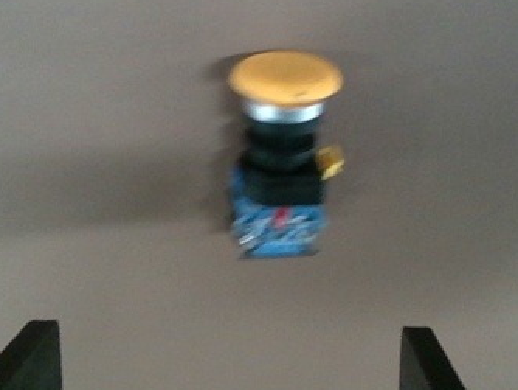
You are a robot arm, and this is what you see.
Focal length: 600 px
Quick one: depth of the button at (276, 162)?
The button at (276, 162) lies at roughly 22.8 cm from the camera.
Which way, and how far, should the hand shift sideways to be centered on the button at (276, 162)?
With respect to the gripper tips, the lateral displacement of the button at (276, 162) is 1.3 cm right.
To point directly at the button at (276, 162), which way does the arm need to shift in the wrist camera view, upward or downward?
To face the button at (276, 162) head-on, the arm should shift in its camera frame up.
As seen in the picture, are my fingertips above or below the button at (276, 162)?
In the picture, the fingertips are below the button at (276, 162).
